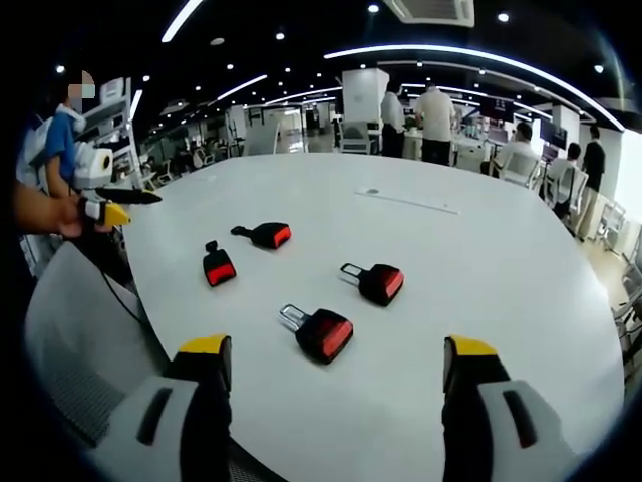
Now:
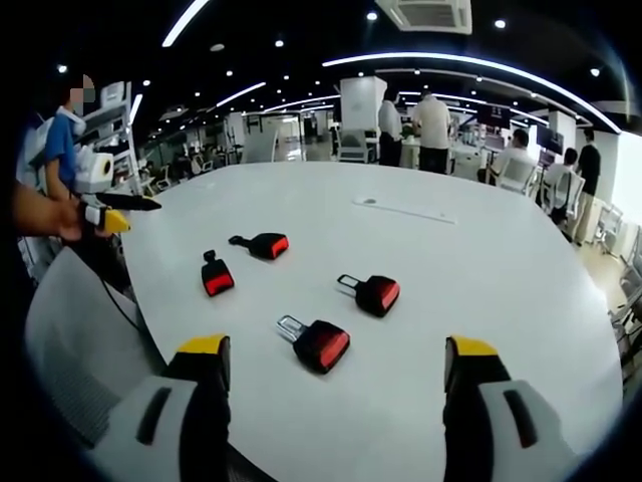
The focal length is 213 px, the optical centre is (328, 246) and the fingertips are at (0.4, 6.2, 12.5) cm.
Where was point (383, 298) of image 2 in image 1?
[387, 287]
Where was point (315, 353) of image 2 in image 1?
[318, 343]
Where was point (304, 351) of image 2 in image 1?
[306, 341]
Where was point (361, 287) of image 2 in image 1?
[365, 276]
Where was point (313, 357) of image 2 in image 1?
[315, 347]
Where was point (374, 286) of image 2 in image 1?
[378, 275]
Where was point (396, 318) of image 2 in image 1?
[400, 307]
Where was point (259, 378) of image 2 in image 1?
[261, 368]
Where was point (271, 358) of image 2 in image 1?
[273, 349]
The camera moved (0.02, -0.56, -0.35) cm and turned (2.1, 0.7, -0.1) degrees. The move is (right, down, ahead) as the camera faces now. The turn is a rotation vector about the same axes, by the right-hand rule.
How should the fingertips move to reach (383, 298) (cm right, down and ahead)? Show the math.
In image 1: (387, 287)
Lens distortion: small
Corrected for the turn = (387, 287) rotated by (-2.1, -0.7, 0.1) degrees = (385, 295)
Parallax in y = 295 - 298 = -3 px, too small to triangulate
Depth by eye ~ 25.3 cm
Right of the camera ~ 6.8 cm
Down from the camera ~ 6.5 cm
From the fingertips = (right, down, depth) - fingertips = (6.8, 6.5, 25.3) - (0.4, 6.2, 12.5) = (6.4, 0.3, 12.8) cm
Between the fingers? no
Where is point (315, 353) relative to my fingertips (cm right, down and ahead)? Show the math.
In image 1: (318, 343)
Lens distortion: small
Corrected for the turn = (318, 343) rotated by (-2.1, -0.7, 0.1) degrees = (315, 353)
Parallax in x = 315 - 315 = 0 px, too small to triangulate
Depth by eye ~ 19.4 cm
Right of the camera ~ -1.3 cm
Down from the camera ~ 10.8 cm
From the fingertips = (right, down, depth) - fingertips = (-1.3, 10.8, 19.4) - (0.4, 6.2, 12.5) = (-1.7, 4.6, 6.9) cm
Between the fingers? no
